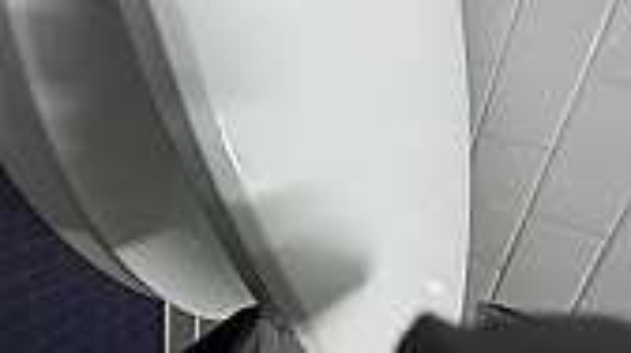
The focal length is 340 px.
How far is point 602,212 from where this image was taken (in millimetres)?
333

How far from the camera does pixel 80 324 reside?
27.37 inches

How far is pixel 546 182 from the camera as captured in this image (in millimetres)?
351

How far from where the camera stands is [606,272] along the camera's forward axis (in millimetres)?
354

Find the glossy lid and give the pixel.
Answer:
(358, 140)

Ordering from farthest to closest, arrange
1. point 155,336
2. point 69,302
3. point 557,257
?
point 155,336, point 69,302, point 557,257

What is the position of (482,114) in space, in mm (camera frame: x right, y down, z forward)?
(188, -78, 367)

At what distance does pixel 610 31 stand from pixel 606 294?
0.879 ft

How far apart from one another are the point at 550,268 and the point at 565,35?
243 millimetres

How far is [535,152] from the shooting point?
349 millimetres

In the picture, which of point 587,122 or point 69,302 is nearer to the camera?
point 587,122

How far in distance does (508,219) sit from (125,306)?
80.0 cm

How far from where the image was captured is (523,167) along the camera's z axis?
0.358m

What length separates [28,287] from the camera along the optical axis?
1.925ft

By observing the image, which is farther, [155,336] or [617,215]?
[155,336]

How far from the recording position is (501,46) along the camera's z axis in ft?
1.121

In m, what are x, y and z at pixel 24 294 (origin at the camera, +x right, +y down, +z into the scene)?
(-0.501, 0.192, 0.586)

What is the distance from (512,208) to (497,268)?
0.261ft
